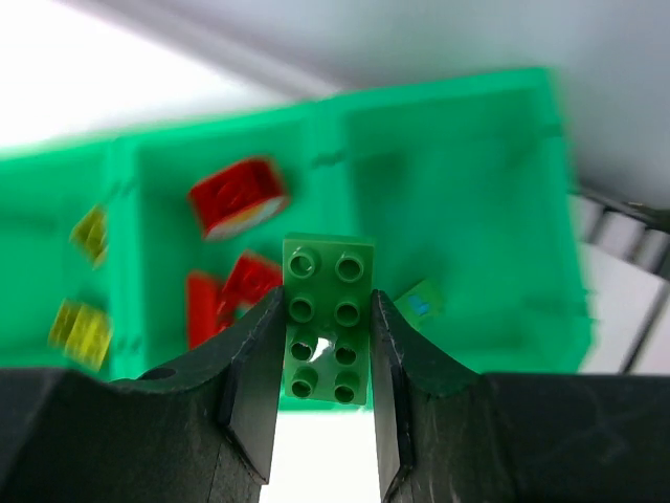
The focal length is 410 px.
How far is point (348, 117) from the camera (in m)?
0.221
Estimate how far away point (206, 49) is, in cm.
34.4
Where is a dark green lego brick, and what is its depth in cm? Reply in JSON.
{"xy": [327, 267], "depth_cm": 13.3}
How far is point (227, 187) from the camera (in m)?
0.263
